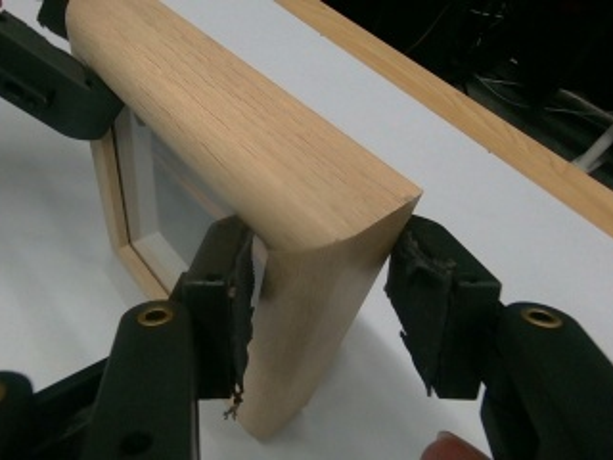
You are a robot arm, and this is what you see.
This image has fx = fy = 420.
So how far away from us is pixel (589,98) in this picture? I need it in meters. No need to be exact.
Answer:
Looks like 1.72 meters.
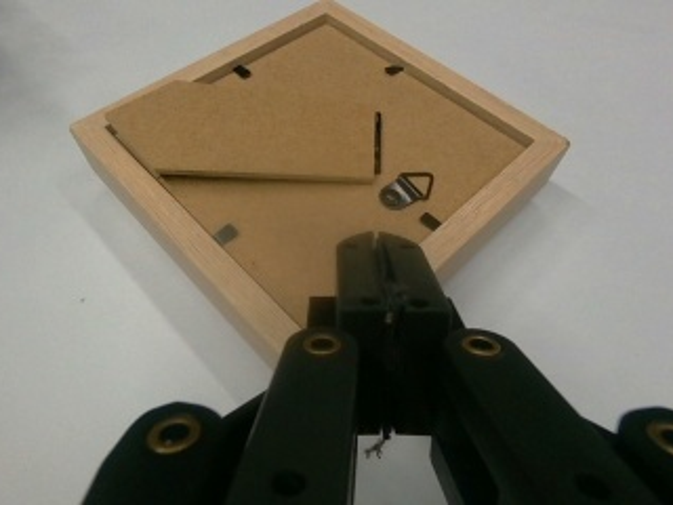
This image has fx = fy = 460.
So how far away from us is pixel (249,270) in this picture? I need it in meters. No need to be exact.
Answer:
Looks like 0.13 meters.
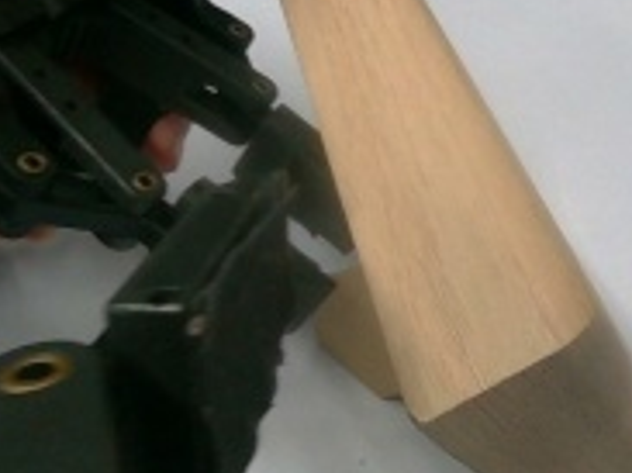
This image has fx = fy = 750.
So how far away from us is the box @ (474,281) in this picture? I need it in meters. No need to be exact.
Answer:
Looks like 0.11 meters.
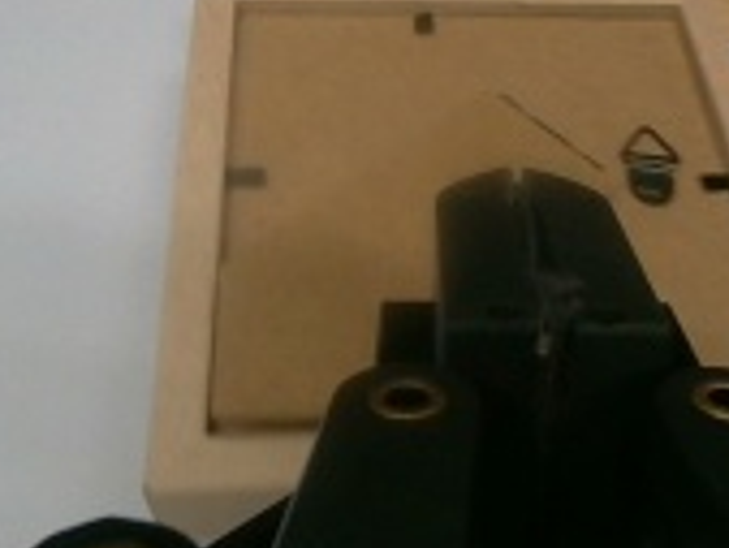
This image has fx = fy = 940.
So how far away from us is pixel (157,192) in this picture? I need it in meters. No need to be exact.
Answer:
Looks like 0.21 meters.
